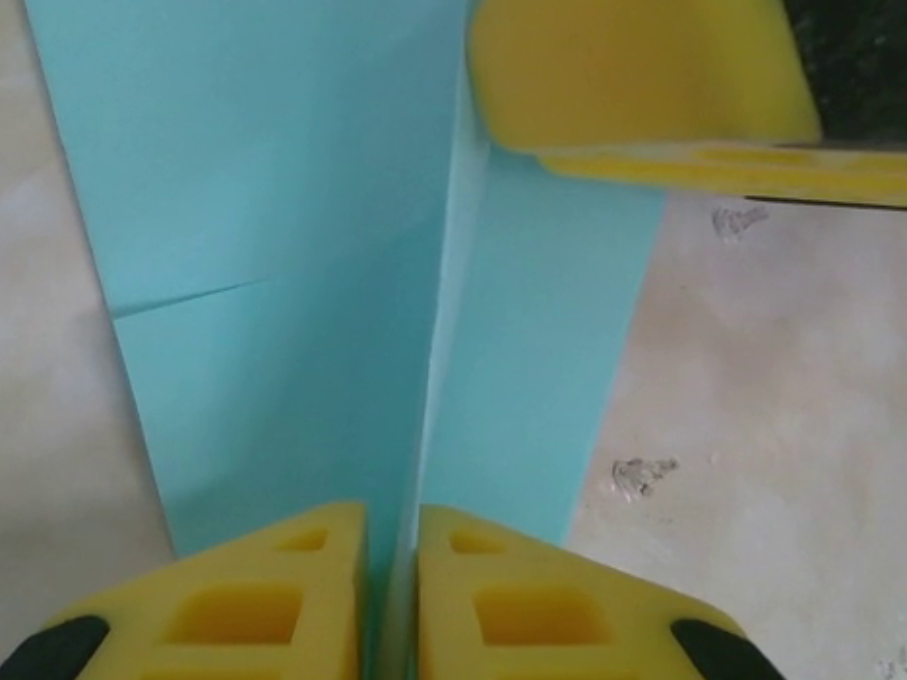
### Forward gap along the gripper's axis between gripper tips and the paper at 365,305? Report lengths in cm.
2.8 cm.

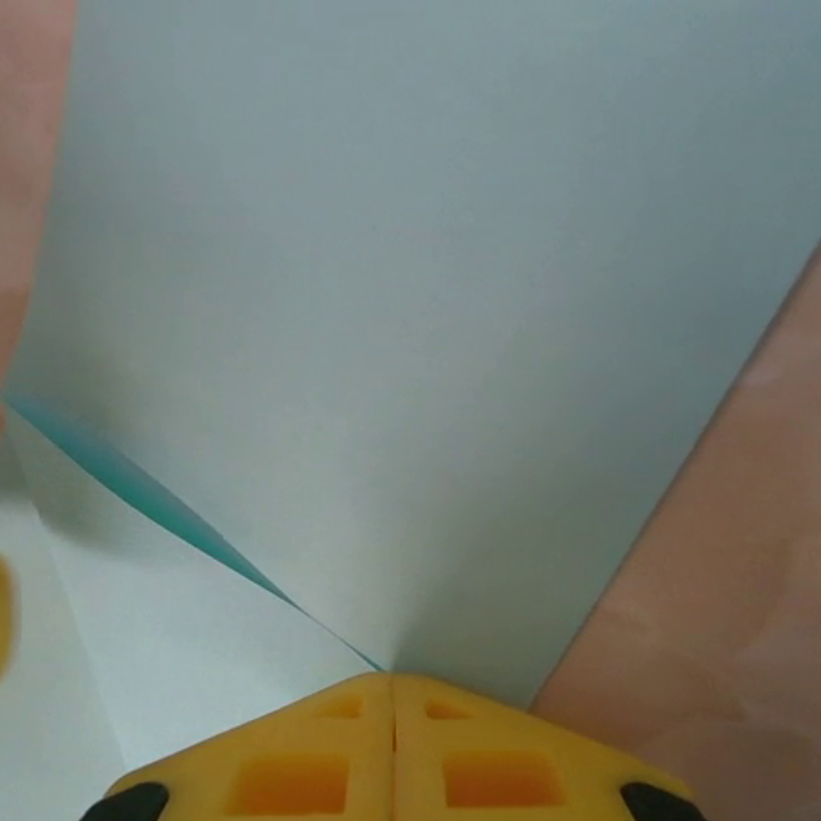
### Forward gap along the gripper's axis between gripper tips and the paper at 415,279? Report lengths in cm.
1.2 cm.

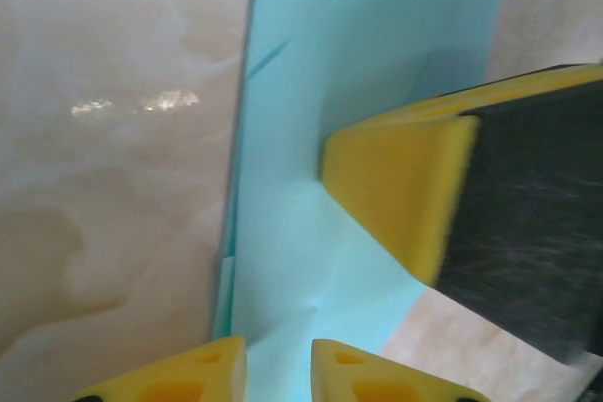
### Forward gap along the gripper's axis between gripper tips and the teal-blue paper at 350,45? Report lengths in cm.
4.1 cm.

